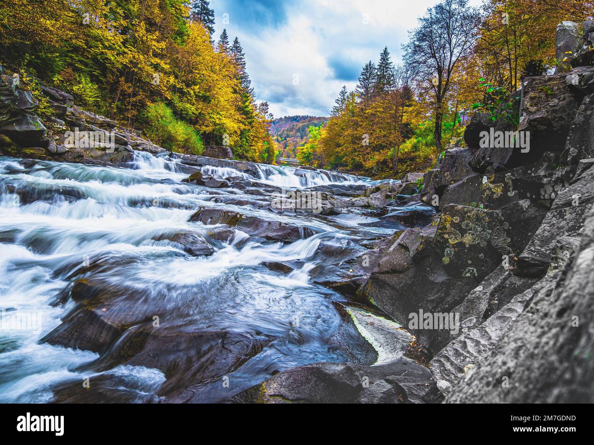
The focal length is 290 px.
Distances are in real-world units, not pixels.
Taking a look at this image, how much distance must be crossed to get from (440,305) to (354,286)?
5.32 ft

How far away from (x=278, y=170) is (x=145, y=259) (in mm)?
20859

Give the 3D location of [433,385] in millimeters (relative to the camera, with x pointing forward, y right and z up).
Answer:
(2566, 1207, -1449)

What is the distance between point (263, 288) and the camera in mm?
5733

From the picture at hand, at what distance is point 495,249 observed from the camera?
4.07m

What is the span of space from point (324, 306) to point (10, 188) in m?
10.5

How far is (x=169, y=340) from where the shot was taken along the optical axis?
355cm

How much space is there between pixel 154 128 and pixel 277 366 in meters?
25.5

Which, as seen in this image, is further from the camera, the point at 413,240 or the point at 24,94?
the point at 24,94

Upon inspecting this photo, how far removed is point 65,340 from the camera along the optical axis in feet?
12.3

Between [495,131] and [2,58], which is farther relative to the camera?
[2,58]

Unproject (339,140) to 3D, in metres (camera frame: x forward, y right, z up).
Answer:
(42.98, 6.30, 12.17)

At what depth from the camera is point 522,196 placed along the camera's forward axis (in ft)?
15.5

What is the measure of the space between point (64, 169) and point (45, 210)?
395 cm

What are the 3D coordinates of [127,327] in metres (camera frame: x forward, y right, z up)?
(3.80, -2.24, -1.39)

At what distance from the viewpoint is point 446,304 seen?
4076 millimetres

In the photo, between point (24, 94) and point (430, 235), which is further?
point (24, 94)

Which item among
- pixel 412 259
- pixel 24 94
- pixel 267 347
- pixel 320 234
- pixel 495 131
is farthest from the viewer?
pixel 24 94

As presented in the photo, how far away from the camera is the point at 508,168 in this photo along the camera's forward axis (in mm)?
5542

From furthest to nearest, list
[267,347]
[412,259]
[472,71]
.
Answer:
[472,71] → [412,259] → [267,347]

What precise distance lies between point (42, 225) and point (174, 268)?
4.69 meters

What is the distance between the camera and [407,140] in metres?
31.8

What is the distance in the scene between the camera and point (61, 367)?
3.39 meters
